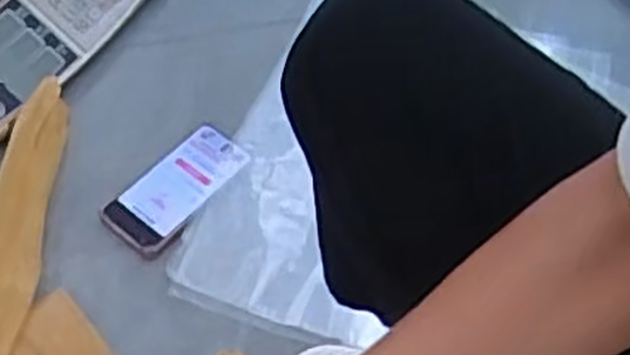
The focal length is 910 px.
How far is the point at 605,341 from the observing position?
1.416 feet

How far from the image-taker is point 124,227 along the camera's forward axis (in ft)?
2.882

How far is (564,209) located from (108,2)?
72.9 centimetres

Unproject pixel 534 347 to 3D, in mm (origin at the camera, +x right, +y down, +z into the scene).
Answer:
(101, 79, 433)

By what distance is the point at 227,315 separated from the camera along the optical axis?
84.2cm

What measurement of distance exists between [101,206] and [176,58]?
0.220 metres

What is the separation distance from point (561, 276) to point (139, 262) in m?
0.524

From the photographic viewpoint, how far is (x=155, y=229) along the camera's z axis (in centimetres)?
88.0

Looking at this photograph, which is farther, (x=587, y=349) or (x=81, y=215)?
(x=81, y=215)

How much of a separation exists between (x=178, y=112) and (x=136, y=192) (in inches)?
5.54

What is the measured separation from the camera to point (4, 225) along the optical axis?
2.751 ft

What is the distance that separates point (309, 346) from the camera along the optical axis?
0.831m

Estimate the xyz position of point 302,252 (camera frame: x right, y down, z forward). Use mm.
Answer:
(-14, 73, 884)

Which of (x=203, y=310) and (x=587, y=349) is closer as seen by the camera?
(x=587, y=349)

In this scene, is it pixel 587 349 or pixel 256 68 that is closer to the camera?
pixel 587 349

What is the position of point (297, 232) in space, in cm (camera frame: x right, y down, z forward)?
(-1.9, 5.4, 89.6)

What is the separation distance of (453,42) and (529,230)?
0.433 ft

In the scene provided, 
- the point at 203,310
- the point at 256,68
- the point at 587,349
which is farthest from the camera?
the point at 256,68

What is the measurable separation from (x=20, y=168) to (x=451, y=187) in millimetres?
502

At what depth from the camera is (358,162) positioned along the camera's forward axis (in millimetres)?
542

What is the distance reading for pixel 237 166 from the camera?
0.933 metres

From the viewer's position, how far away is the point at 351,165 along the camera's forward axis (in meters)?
0.543

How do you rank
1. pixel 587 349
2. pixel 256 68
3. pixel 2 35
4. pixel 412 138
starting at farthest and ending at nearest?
pixel 256 68
pixel 2 35
pixel 412 138
pixel 587 349
